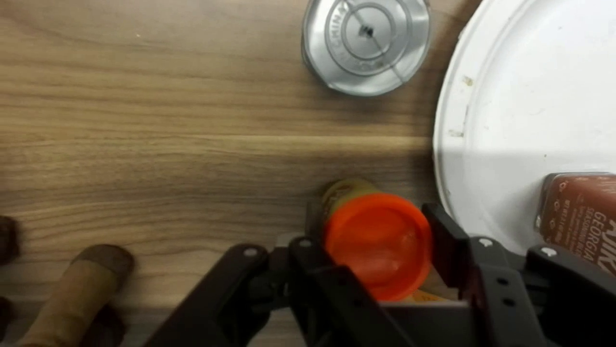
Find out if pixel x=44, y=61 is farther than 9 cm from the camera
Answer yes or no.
Yes.
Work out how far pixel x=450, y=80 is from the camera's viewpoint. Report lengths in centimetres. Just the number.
17.2
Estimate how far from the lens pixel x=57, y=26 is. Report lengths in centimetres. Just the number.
17.8
